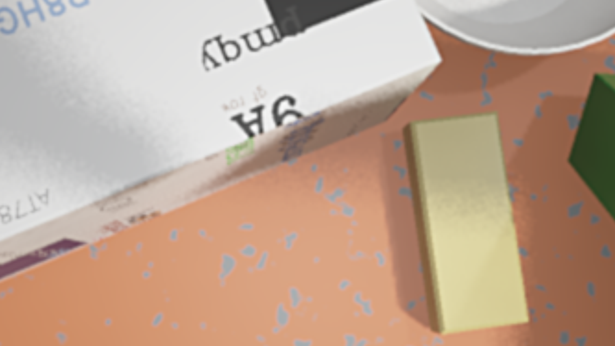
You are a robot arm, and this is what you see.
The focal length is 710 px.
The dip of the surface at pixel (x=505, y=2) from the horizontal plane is 0 degrees.
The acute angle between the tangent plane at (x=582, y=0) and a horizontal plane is 43 degrees.
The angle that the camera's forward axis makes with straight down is 10 degrees.
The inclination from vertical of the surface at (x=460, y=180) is 90 degrees.
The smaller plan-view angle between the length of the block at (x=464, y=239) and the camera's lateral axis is 82 degrees.
